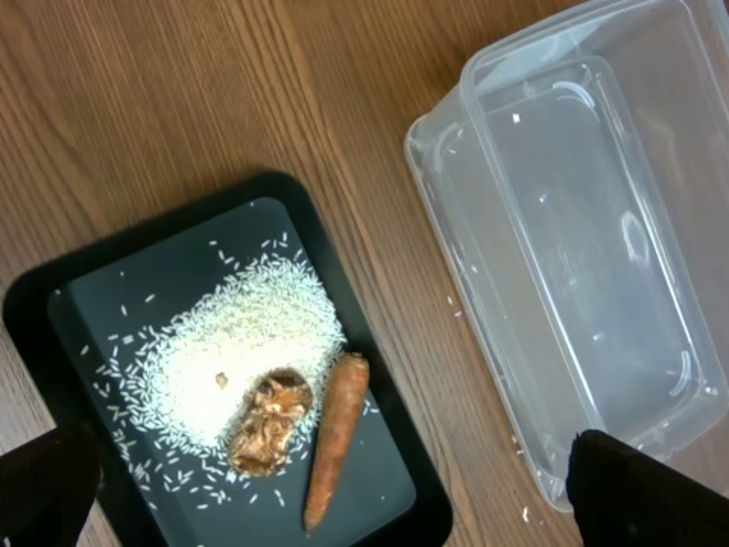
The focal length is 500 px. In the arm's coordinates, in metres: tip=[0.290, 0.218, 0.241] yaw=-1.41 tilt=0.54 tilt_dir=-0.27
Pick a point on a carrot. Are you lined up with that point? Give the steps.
Carrot: at (350, 373)
Where the gripper would land: (247, 335)
Offset right in the image ≈ 0.066 m
Offset up in the image ≈ -0.024 m
Image right, in the arm's axes = (cos(yaw), sin(yaw)) = (cos(-1.41), sin(-1.41)) = (0.160, -0.987)
Image up, in the arm's axes = (-sin(yaw), cos(yaw)) = (0.987, 0.160)
Move = offset right · image right + offset up · image up = 0.066 · (0.160, -0.987) + (-0.024) · (0.987, 0.160) = (-0.013, -0.069) m
New position = tip + move = (0.290, 0.218) + (-0.013, -0.069) = (0.277, 0.149) m
Length of the move = √((-0.013)² + (-0.069)²) = 0.070 m
Lined up (within 0.02 m)? 0.070 ≥ 0.02, so no
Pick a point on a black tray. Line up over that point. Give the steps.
Black tray: at (66, 301)
Where the gripper would land: (247, 335)
Offset right in the image ≈ -0.113 m
Offset up in the image ≈ 0.021 m
Image right, in the arm's axes = (cos(yaw), sin(yaw)) = (cos(-1.41), sin(-1.41)) = (0.160, -0.987)
Image up, in the arm's axes = (-sin(yaw), cos(yaw)) = (0.987, 0.160)
Move = offset right · image right + offset up · image up = -0.113 · (0.160, -0.987) + 0.021 · (0.987, 0.160) = (0.003, 0.115) m
New position = tip + move = (0.290, 0.218) + (0.003, 0.115) = (0.293, 0.333) m
Length of the move = √(0.003² + 0.115²) = 0.115 m
Already lined up (within 0.02 m)? 0.115 ≥ 0.02, so no
